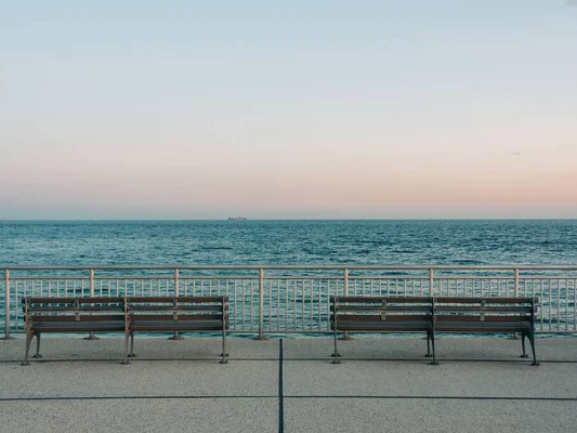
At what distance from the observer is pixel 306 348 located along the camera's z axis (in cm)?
1048

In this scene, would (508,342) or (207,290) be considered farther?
(207,290)

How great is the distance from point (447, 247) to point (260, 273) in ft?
221

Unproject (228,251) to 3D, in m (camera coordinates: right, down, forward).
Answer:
(-6.10, 3.61, 69.58)

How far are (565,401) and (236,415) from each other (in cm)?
359

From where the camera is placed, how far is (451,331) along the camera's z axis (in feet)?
31.1

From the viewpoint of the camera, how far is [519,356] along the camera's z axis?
9.88m

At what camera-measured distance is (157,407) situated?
7.12 metres

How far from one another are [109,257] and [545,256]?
3975cm

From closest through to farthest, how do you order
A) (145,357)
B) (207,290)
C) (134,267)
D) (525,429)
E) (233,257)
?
(525,429), (145,357), (134,267), (207,290), (233,257)

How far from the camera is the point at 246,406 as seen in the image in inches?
282

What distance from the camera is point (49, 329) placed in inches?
365

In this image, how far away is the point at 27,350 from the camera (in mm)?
9142

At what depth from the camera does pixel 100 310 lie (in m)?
9.38

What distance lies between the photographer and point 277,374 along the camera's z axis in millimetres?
8671

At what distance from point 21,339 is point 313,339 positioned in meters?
4.84

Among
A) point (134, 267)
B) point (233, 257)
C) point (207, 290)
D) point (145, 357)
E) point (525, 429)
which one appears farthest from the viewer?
point (233, 257)

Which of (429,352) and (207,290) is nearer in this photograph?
(429,352)

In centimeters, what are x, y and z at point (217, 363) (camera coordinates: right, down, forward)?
(-98, 202, 935)

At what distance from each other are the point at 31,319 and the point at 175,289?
2481mm

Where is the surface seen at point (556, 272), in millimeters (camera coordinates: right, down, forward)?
(16680, 3467, 42653)

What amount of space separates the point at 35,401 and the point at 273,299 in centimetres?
1875

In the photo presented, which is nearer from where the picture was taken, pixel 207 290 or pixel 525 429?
pixel 525 429
